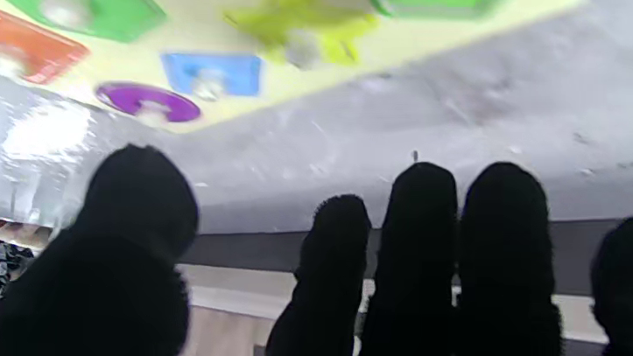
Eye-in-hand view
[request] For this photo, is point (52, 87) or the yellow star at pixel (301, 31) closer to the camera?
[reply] the yellow star at pixel (301, 31)
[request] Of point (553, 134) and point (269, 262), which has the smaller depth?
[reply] point (553, 134)
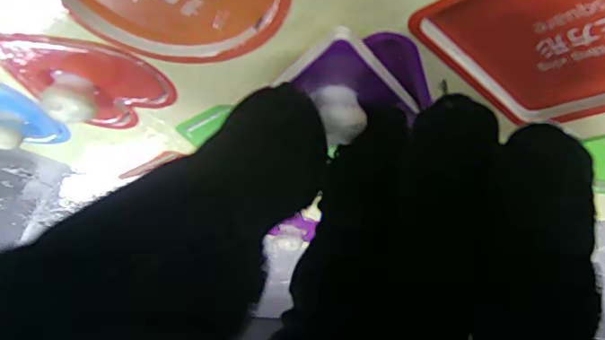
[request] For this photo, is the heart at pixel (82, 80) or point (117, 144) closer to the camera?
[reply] the heart at pixel (82, 80)
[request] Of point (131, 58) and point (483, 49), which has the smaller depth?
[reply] point (483, 49)
